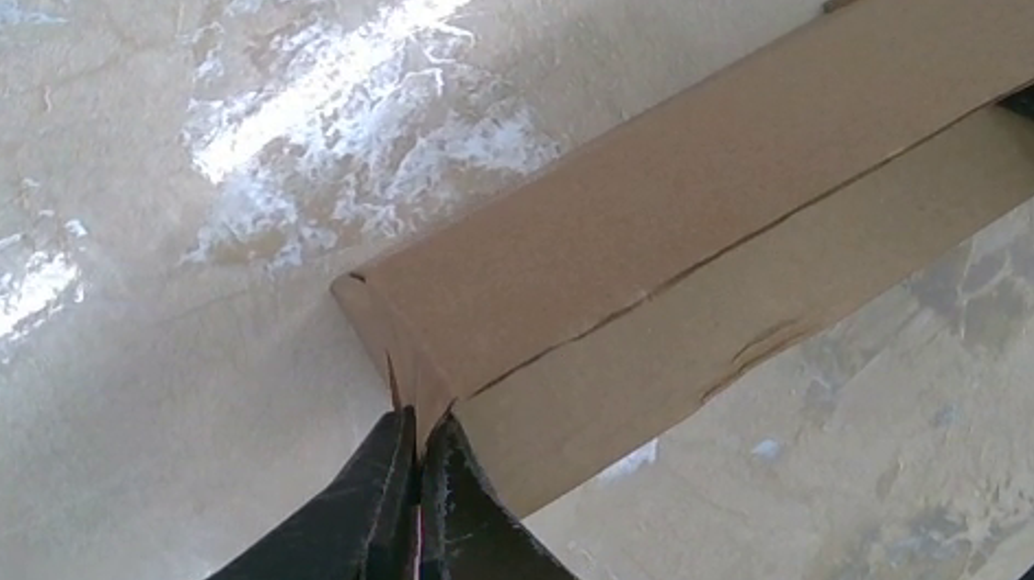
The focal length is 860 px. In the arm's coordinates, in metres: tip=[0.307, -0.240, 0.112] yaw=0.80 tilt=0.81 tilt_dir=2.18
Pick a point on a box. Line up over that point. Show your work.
Box: at (575, 316)
Spot straight below the gripper: (368, 359)
Error right in the image ≈ 0.022 m
Error up in the image ≈ 0.021 m
Image right, in the arm's axes = (cos(yaw), sin(yaw)) = (cos(0.80), sin(0.80)) = (0.697, 0.717)
Image up, in the arm's axes = (-sin(yaw), cos(yaw)) = (-0.717, 0.697)
Move = error right × image right + error up × image up = 0.022 × (0.697, 0.717) + 0.021 × (-0.717, 0.697) = (0.000, 0.030) m
Goal = tip + move = (0.307, -0.240) + (0.000, 0.030) = (0.307, -0.210) m
Distance to move = √(0.000² + 0.030²) = 0.030 m
Lined up to begin with (within 0.02 m)? 0.030 ≥ 0.02, so no
